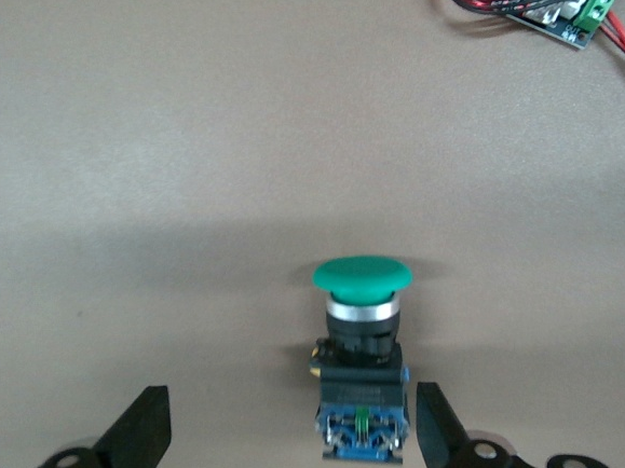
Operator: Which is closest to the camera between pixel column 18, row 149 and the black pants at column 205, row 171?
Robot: The camera can't see the black pants from here.
